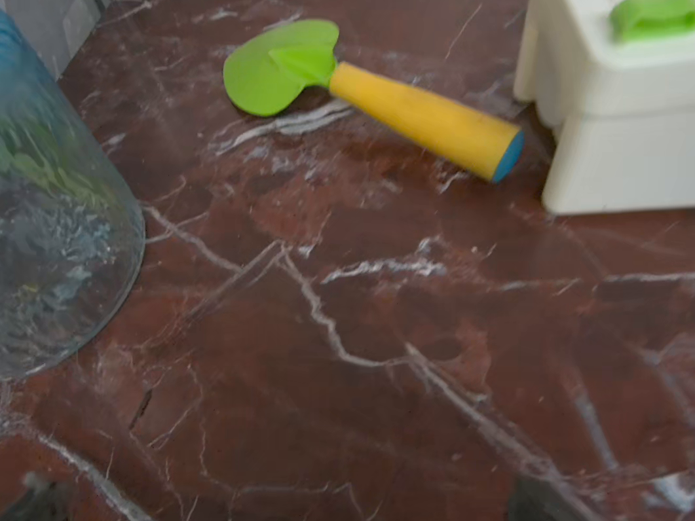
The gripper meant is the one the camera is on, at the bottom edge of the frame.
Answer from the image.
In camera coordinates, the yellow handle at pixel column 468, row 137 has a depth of 20.4 cm.
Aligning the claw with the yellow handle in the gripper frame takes 8.5 cm to the right and 4.1 cm up.
